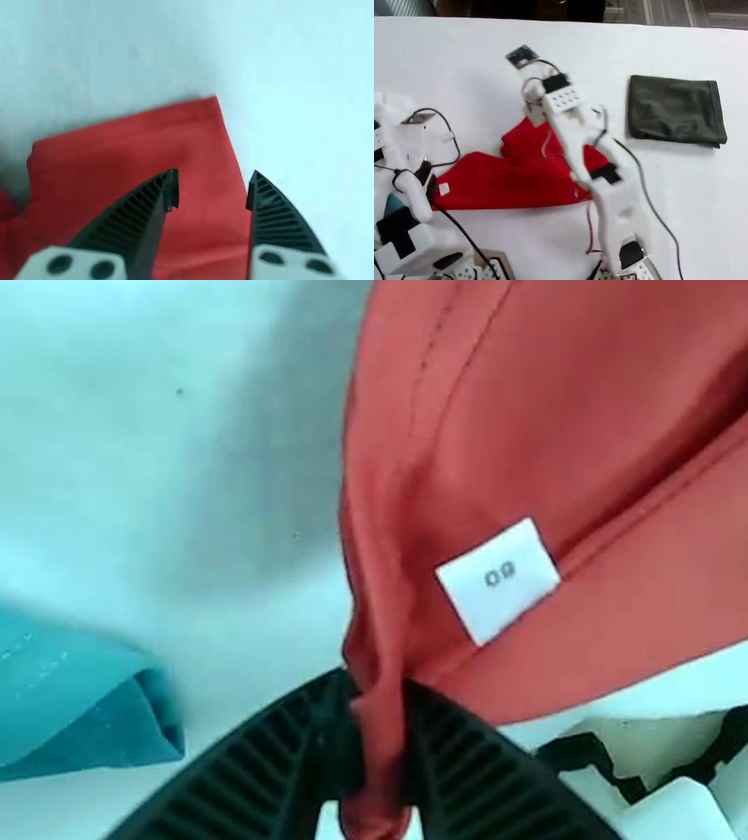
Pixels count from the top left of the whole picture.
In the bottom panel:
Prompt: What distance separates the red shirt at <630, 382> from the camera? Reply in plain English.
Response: Depth: 14.0 centimeters.

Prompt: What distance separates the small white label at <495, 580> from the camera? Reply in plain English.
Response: Depth: 15.2 centimeters.

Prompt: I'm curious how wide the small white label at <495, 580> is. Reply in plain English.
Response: 2.0 centimeters

